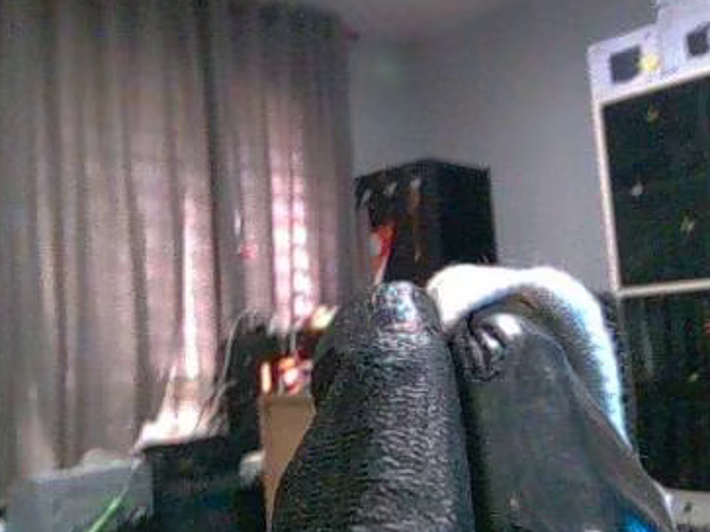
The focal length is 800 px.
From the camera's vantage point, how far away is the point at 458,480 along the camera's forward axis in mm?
65

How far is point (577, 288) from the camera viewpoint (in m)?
0.095

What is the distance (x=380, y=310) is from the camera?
0.285ft

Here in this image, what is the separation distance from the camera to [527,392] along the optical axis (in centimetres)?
7.3

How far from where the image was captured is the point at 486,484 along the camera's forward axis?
67 millimetres

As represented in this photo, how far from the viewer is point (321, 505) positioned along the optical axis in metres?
0.063

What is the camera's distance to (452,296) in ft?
0.302

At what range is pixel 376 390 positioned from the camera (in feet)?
0.237

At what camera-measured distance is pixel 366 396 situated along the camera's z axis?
7.2 cm
